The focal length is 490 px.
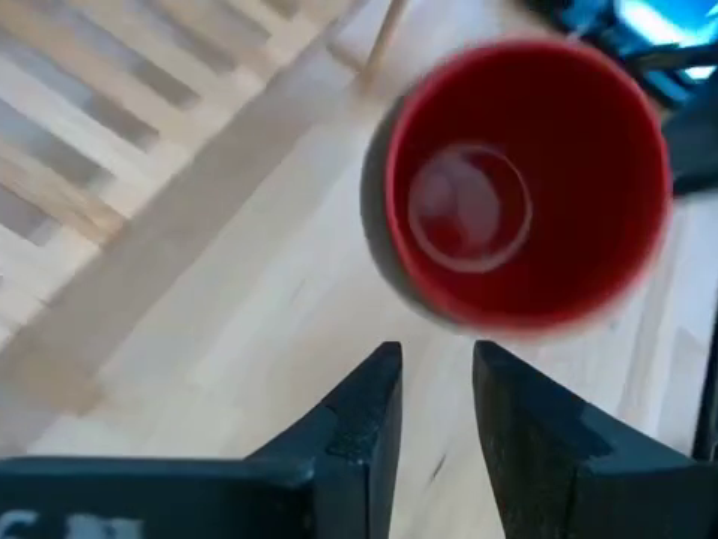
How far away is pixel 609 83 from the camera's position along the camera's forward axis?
0.144 m

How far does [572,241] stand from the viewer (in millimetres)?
175

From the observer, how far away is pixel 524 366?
0.290ft

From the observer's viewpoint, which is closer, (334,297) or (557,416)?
(557,416)

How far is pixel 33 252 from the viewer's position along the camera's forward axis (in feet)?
0.580

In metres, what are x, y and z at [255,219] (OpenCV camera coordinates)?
(-0.082, -0.040, 0.393)

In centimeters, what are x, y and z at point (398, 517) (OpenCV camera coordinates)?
(2.9, 17.9, 34.5)

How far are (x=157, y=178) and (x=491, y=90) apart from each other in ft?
0.438

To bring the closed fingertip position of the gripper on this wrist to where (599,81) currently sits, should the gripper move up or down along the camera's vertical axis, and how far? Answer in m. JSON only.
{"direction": "up", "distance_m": 0.079}

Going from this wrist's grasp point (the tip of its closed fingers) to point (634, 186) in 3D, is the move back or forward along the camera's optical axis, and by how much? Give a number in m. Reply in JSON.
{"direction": "forward", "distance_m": 0.046}

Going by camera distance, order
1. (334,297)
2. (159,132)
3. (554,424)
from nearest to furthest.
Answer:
(554,424) < (159,132) < (334,297)

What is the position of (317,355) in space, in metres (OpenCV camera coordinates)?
(-0.030, 0.065, 0.369)

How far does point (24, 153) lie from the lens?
18.9cm

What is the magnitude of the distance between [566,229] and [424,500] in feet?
0.849

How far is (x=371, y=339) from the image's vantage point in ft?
1.270

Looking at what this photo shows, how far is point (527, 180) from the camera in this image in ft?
0.612

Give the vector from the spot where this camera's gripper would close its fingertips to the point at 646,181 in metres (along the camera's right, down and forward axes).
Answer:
(0.076, -0.049, 0.042)

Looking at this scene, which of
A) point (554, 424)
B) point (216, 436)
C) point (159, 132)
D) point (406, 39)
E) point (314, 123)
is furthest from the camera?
point (406, 39)

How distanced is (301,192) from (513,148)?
10.07 inches

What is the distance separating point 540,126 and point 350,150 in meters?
0.289

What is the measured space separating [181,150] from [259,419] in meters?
0.203

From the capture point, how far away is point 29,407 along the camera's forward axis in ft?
0.990

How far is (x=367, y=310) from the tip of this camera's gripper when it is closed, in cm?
28.6

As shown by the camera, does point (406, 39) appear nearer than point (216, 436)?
No

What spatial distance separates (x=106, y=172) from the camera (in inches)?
7.75

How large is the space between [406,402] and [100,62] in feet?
0.961

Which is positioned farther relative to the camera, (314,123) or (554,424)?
(314,123)
